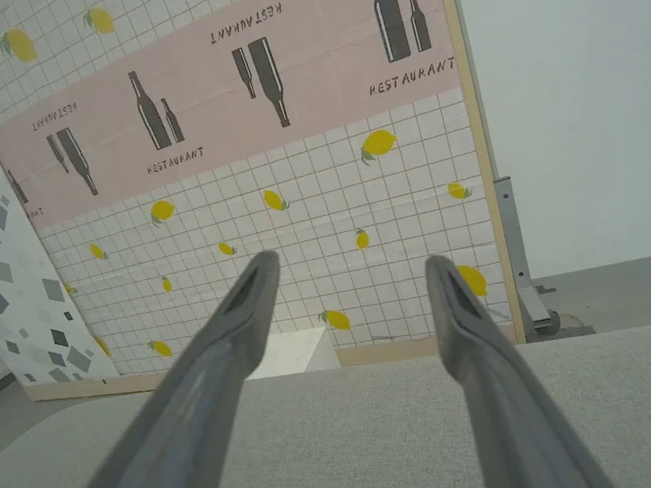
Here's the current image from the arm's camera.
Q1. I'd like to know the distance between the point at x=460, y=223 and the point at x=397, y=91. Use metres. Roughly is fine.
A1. 0.31 m

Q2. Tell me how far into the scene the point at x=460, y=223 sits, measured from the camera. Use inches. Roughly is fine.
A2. 32 in

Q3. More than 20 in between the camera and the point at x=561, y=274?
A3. yes

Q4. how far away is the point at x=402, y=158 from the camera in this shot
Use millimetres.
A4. 795 mm

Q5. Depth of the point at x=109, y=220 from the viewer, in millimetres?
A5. 1072 mm

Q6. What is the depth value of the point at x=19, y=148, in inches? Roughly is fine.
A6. 42 in

